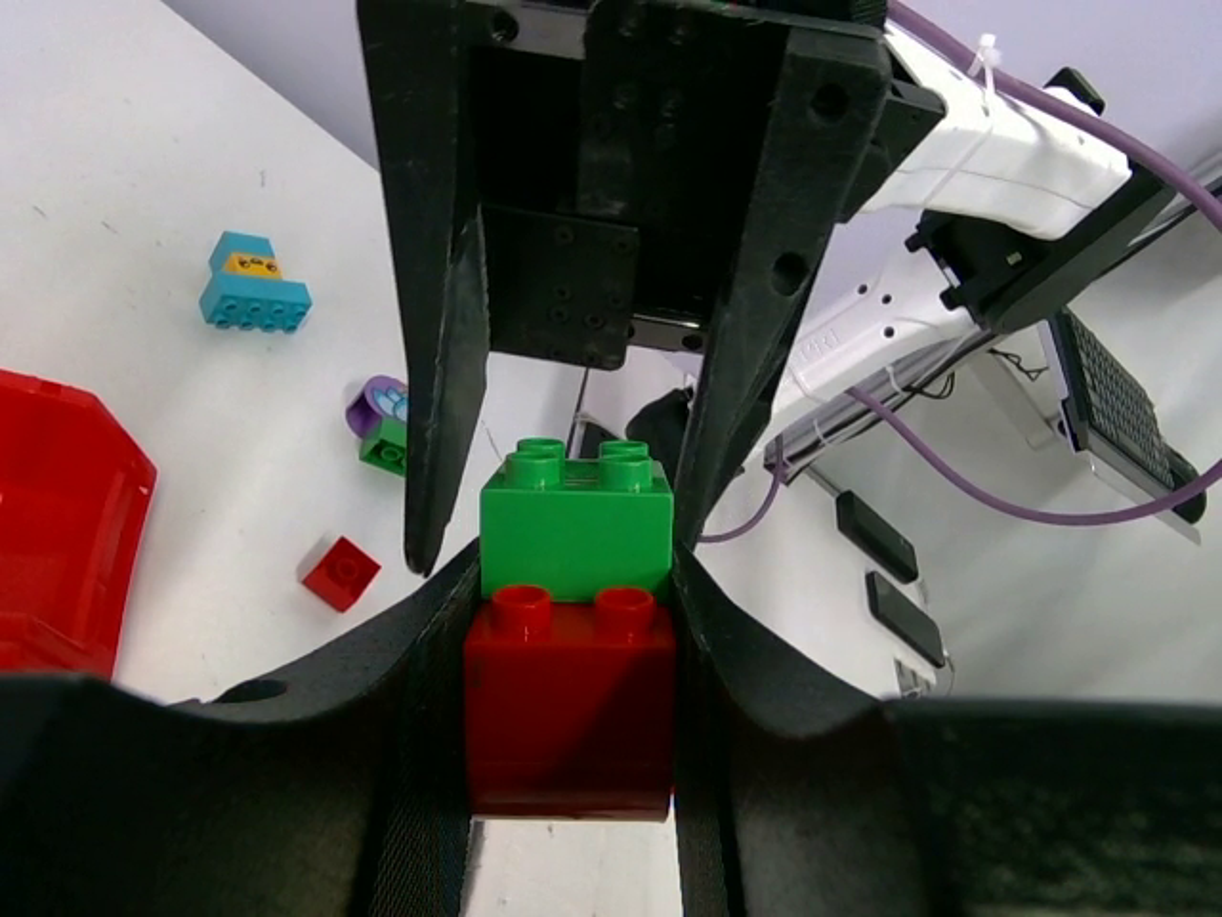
1. Under the convention that brightness falls off with distance from the lens in a depth image, which object shows up more dimly, the red lego at 566,682 or the light blue lego at 239,300?
a) the red lego
b) the light blue lego
b
2. Asked to hand over the left-hand one of the two as seen in the picture, which would you give, the red lego at 566,682 or the light blue lego at 239,300?
a) the light blue lego
b) the red lego
a
3. If you scanned the image starting at its right edge, which would you reach last, the light blue lego at 239,300 or the green brick at 569,526?
a) the light blue lego
b) the green brick
a
4. If the rule is 'grab the light blue lego at 239,300 unless it is farther from the camera than the red lego at 566,682', should the light blue lego at 239,300 be grabbed?
a) no
b) yes
a
